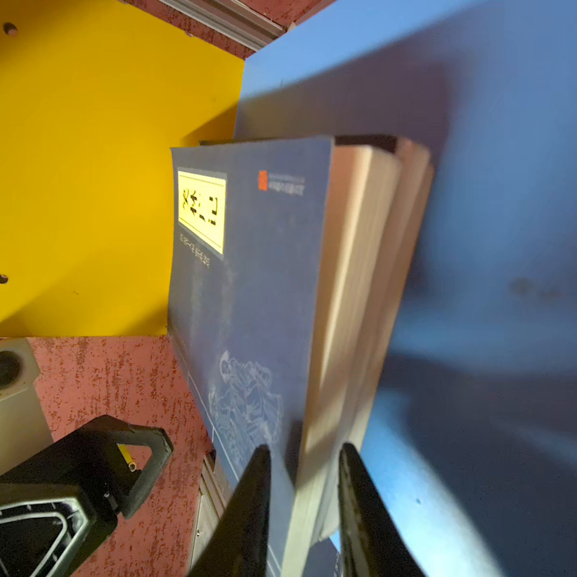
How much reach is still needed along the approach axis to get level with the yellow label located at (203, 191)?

That'd be 4.2 inches.

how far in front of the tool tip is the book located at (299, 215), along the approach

1.0 inches from the fingertips.

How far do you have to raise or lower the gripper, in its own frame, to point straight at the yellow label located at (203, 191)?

It's 2.0 inches up.

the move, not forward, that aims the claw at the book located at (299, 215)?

Translate 0.1 inches right and 2.5 inches up.

